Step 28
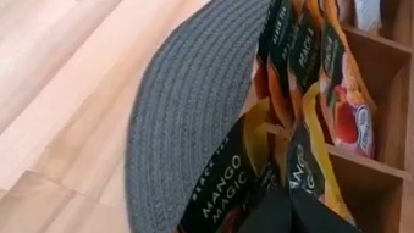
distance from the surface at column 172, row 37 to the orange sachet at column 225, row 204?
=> Looks like 6.0 in.
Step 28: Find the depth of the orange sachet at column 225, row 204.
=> 4.8 in or so.
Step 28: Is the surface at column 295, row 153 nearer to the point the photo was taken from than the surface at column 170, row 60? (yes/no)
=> Yes.
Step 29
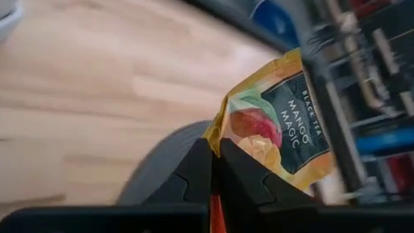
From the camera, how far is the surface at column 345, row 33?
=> Depth: 71.7 in.
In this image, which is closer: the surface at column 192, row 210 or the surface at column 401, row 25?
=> The surface at column 192, row 210 sits closer.
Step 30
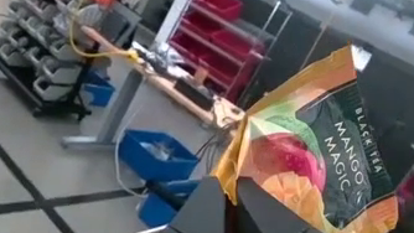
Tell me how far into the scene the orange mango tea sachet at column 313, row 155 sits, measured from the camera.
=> Around 4.8 in.
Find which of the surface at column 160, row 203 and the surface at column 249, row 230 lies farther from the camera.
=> the surface at column 160, row 203
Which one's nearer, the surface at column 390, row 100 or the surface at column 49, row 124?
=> The nearer one is the surface at column 49, row 124.
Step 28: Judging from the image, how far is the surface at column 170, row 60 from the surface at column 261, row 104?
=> About 4.4 in apart.
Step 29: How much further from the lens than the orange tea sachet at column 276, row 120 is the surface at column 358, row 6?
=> 160.7 in behind.
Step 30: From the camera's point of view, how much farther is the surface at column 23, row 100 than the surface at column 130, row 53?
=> Looks like 22.7 in.
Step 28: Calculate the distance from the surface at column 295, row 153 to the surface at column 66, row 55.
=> Estimated: 6.4 in.
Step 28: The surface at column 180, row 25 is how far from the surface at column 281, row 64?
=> The distance is about 4.7 in.
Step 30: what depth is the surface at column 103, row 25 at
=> Roughly 108.2 in from the viewpoint.
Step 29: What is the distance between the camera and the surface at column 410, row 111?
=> The depth is 148.0 in.
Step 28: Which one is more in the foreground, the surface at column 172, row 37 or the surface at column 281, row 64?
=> The surface at column 281, row 64 is nearer.
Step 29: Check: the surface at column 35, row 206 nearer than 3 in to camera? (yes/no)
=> No.
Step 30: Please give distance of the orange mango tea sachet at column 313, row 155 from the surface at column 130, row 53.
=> approx 95.6 in
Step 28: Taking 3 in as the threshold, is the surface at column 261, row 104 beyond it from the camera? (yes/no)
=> Yes.
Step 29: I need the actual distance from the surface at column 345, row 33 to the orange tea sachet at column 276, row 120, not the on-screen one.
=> About 78.0 in.
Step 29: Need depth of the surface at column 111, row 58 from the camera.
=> It's 9.9 in away.
